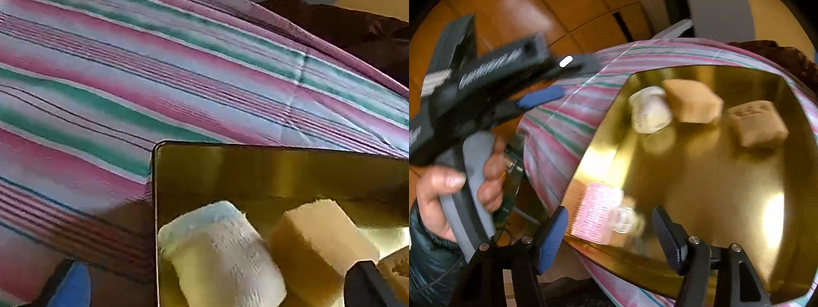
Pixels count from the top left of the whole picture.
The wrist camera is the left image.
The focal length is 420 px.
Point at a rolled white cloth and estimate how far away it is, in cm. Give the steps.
Location: (225, 279)
Edges: (184, 296), (268, 251)
Span in pixels = sqrt((268 - 184)^2 + (296 - 251)^2) = 95 px
Real span ≈ 5.2 cm
Distance = focal length * real span / span in pixels = 420 * 5.2 / 95 = 23.0 cm
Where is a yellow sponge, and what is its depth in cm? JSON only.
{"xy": [324, 245], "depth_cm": 22.3}
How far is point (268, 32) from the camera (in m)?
0.479
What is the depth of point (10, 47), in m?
0.346
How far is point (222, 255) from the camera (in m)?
0.217
